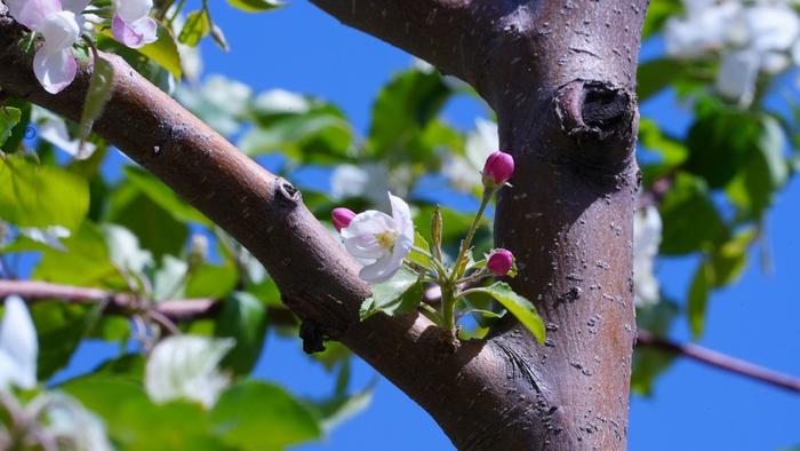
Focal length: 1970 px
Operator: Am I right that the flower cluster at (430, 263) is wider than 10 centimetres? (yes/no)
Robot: no
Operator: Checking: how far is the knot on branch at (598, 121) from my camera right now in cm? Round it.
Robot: 81
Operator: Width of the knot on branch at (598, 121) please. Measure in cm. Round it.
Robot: 3
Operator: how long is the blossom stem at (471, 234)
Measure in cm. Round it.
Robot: 4
